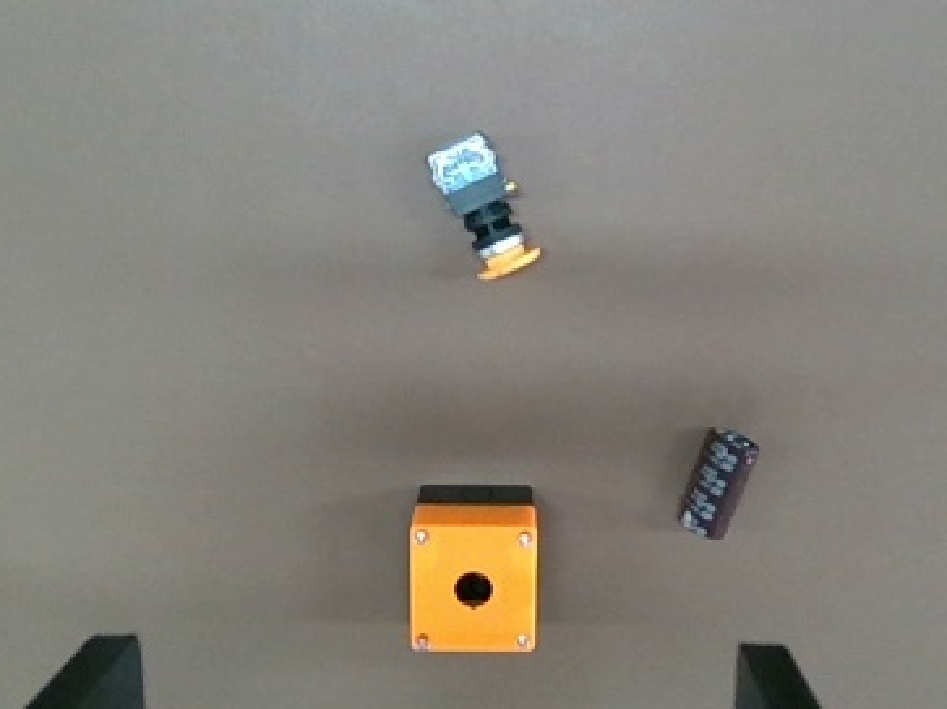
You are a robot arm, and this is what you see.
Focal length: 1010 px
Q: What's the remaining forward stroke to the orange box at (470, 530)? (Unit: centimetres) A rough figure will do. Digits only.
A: 40
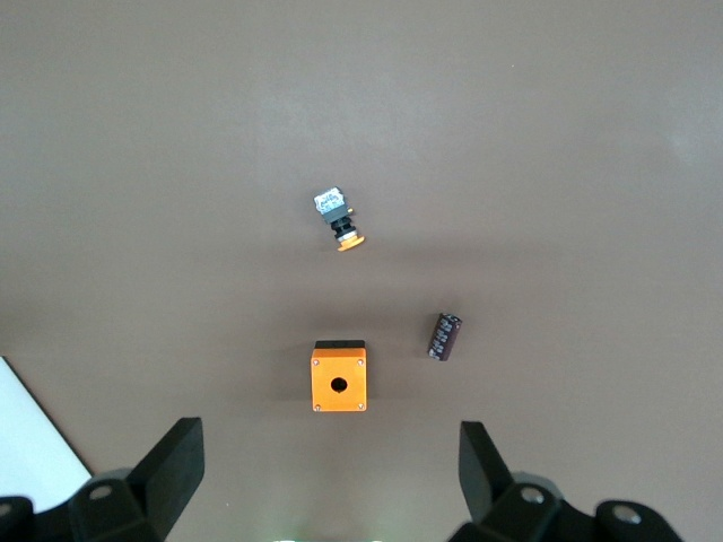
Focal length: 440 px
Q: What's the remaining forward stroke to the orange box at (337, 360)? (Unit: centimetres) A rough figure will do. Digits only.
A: 40
